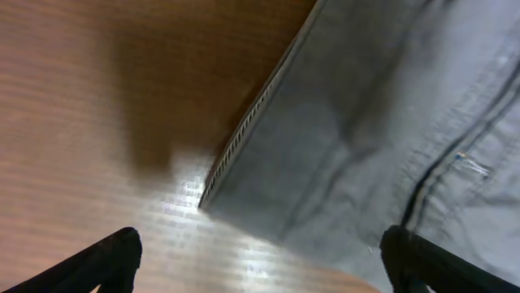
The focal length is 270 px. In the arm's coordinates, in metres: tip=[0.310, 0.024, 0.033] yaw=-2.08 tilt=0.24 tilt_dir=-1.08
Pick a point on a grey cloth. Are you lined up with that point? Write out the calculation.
Grey cloth: pixel (388, 92)
Where the gripper would land: (249, 190)
Error right in the picture ≈ 0.069 m
Error up in the picture ≈ 0.050 m
Picture right, in the arm's axes = (cos(yaw), sin(yaw)) = (cos(-2.08), sin(-2.08)) = (-0.487, -0.873)
Picture up, in the arm's axes = (-sin(yaw), cos(yaw)) = (0.873, -0.487)
Move = error right * picture right + error up * picture up = 0.069 * (-0.487, -0.873) + 0.050 * (0.873, -0.487) = (0.010, -0.085) m
Goal = tip + move = (0.310, 0.024) + (0.010, -0.085) = (0.320, -0.061) m
Length of the move = sqrt(0.010^2 + (-0.085)^2) = 0.086 m
Lined up (within 0.02 m)? 0.086 >= 0.02, so no
